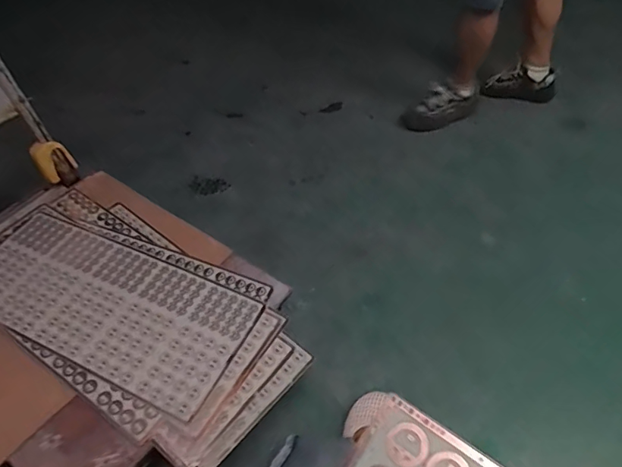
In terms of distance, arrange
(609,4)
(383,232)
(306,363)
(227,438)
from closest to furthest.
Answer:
(227,438)
(306,363)
(383,232)
(609,4)

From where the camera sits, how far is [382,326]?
1.102 metres

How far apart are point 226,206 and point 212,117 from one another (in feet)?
1.376

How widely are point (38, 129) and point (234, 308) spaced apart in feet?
1.964

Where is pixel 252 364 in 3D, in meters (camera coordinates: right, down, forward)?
(-0.102, 0.230, 0.858)

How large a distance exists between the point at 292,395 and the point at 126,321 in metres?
0.368

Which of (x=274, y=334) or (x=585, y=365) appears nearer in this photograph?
(x=274, y=334)

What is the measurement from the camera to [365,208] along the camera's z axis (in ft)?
4.395

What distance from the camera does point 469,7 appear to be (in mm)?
1317

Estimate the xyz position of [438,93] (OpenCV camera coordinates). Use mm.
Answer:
(401, -442, 1520)

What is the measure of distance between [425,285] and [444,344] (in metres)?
0.145

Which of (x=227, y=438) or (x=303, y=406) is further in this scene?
(x=303, y=406)

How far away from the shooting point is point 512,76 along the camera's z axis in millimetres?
1607

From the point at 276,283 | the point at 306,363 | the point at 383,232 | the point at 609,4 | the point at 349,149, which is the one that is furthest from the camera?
the point at 609,4

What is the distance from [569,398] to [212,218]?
37.49 inches

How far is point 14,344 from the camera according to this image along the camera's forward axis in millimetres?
892

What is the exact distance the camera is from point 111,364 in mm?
848

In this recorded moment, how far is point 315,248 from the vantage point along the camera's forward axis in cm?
126.2

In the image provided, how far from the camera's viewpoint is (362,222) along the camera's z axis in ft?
4.240

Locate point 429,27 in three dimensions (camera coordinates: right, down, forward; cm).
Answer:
(43.7, -75.6, 177.1)

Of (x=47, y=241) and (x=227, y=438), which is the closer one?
(x=227, y=438)

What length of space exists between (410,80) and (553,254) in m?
0.967

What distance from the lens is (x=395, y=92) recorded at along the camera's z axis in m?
1.840
